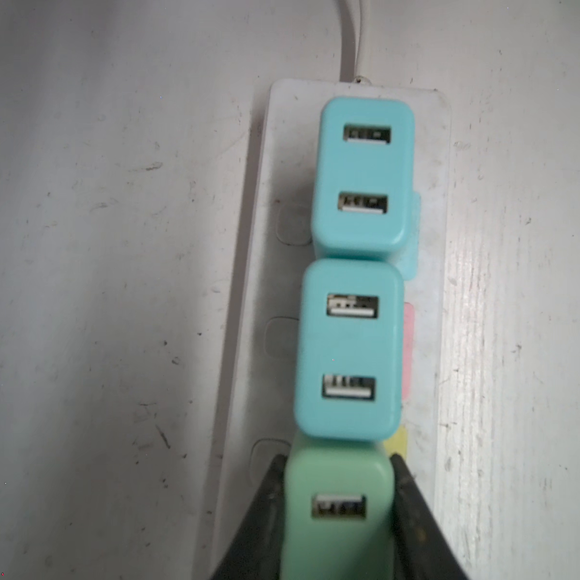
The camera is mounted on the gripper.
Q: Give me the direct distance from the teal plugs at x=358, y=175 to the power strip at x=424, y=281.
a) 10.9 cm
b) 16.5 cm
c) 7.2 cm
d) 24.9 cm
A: c
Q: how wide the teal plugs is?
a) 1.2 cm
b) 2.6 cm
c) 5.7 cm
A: b
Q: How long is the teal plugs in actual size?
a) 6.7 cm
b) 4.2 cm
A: b
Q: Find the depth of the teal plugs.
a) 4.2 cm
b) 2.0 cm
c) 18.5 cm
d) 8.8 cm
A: d
